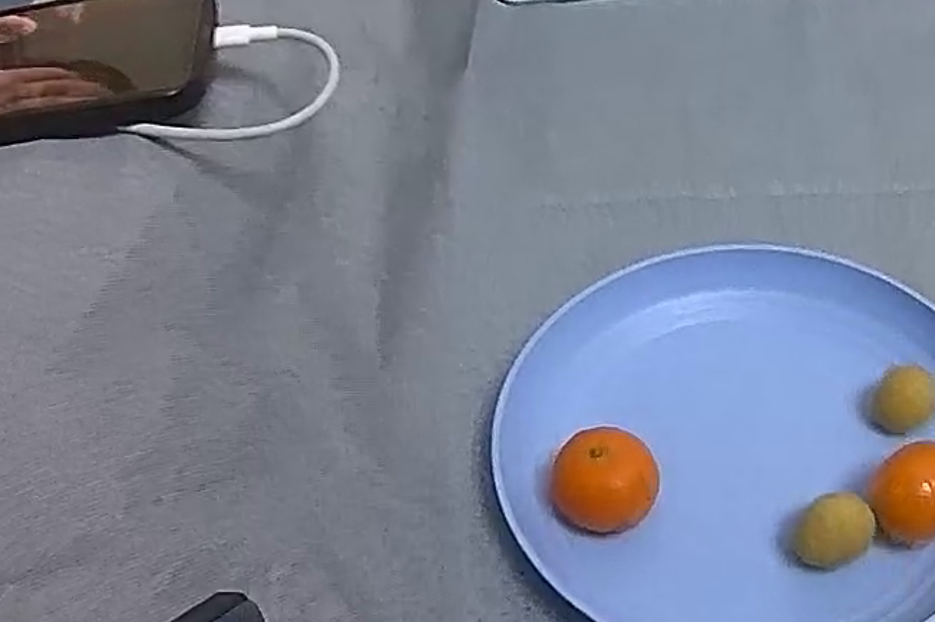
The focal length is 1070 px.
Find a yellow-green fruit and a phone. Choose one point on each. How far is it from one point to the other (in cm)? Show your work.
Yellow-green fruit: at (839, 525), depth ≈ 37.4 cm
Phone: at (106, 59), depth ≈ 33.9 cm
Gap in the image plane ≈ 30.9 cm
Depth gap = 37.4 − 33.9 = 3.5 cm
Total distance = √(gap in the image plane² + depth gap²) = √(30.9² + 3.5²) = 31.1 cm
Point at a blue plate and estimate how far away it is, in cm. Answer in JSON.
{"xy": [736, 356], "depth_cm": 44.8}
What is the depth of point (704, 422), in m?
0.427
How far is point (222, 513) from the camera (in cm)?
29.6
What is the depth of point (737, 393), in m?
0.437
